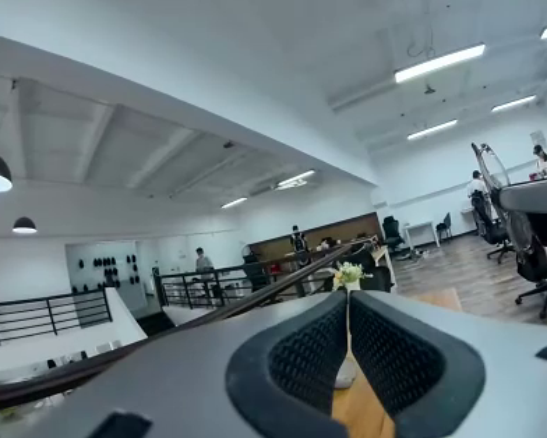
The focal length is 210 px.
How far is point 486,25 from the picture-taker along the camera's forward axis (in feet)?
4.051

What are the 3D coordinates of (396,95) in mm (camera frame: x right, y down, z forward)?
(2210, -2358, 3074)

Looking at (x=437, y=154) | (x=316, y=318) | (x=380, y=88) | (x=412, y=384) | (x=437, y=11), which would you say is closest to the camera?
(x=412, y=384)

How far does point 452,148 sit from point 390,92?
2619 millimetres

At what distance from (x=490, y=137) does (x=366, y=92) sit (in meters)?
3.839

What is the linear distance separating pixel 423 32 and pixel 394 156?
130.62 inches

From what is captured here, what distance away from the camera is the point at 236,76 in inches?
64.88

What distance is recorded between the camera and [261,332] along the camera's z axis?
8.0cm

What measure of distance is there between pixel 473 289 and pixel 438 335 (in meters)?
3.121

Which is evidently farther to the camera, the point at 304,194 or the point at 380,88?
the point at 304,194

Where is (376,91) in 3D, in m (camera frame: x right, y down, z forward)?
(1.698, -2.282, 2.994)

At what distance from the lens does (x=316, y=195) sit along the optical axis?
5520mm

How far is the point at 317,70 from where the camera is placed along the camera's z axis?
263.5cm

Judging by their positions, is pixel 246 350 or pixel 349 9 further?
pixel 349 9

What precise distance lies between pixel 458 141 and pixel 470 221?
2.148 meters

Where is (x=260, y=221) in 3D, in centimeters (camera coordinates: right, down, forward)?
(-39.0, 6.4, 636.8)

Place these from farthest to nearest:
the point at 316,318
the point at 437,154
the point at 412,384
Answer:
the point at 437,154
the point at 316,318
the point at 412,384

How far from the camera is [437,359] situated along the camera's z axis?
0.157 feet

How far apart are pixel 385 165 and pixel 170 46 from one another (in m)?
5.116

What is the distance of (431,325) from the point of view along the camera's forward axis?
6.0 centimetres

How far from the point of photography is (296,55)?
2355 millimetres

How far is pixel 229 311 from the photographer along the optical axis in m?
1.223

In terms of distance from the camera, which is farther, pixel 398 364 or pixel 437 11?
pixel 437 11
